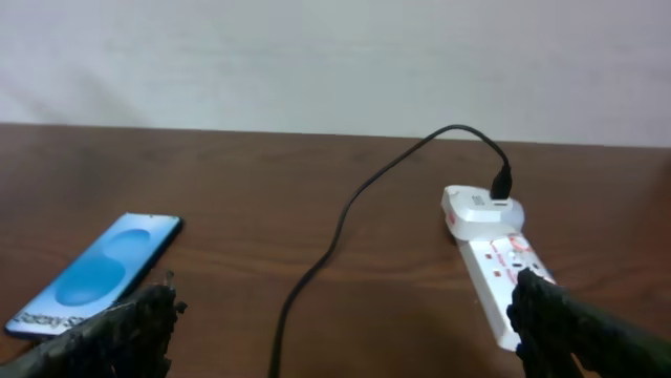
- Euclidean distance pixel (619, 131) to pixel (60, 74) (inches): 39.1
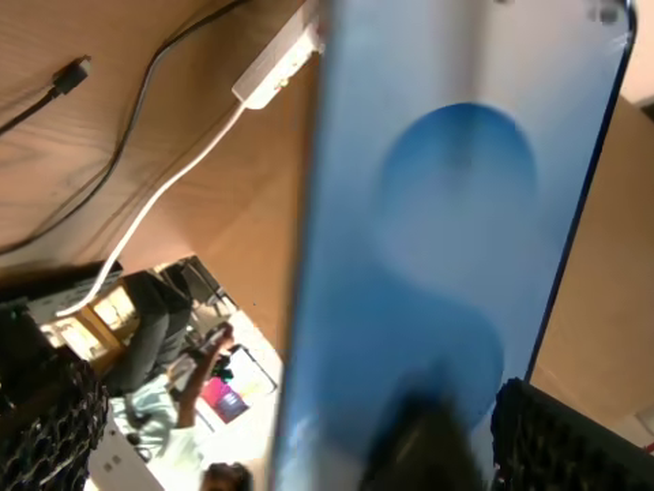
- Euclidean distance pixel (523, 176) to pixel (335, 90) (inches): 2.0
